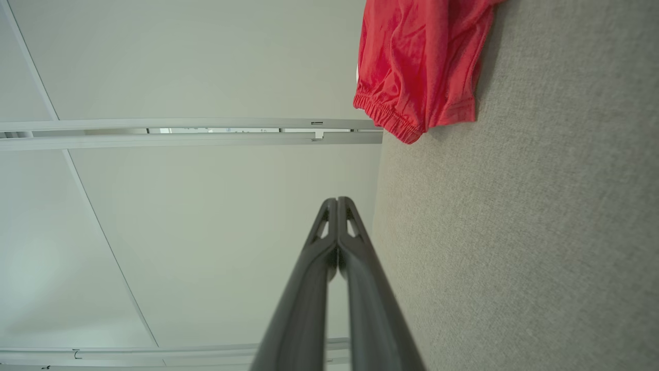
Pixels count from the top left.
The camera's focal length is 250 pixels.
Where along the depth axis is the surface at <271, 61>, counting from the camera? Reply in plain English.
In this image, the depth of the surface at <271, 61> is roughly 692 mm.
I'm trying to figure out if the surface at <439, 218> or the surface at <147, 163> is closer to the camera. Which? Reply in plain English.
For the surface at <439, 218> versus the surface at <147, 163>, closer to the camera is the surface at <439, 218>.
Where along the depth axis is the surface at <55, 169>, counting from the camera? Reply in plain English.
From the viewpoint of this photo, the surface at <55, 169> is 762 mm away.
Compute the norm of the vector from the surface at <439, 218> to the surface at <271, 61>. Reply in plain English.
Measured in 3D, the distance from the surface at <439, 218> to the surface at <271, 61> is 636 mm.
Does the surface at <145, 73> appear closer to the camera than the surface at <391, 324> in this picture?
no
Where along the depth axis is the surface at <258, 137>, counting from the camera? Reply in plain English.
Seen from the camera, the surface at <258, 137> lies at a depth of 775 mm.
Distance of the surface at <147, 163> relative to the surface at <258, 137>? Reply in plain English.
The real-world distance between the surface at <258, 137> and the surface at <147, 163> is approximately 362 mm.
